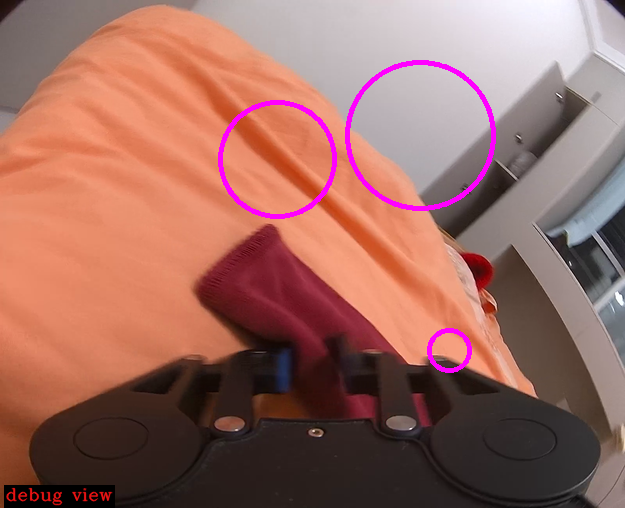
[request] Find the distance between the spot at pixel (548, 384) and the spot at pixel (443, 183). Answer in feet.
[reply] 5
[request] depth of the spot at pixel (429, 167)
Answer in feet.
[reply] 5
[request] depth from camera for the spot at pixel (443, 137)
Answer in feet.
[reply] 5
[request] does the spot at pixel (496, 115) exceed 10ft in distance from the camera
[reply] No
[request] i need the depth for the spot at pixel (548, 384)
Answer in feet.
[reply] 5
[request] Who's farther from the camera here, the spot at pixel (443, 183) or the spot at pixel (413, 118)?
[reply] spot at pixel (443, 183)
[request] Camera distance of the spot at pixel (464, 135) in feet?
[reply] 5
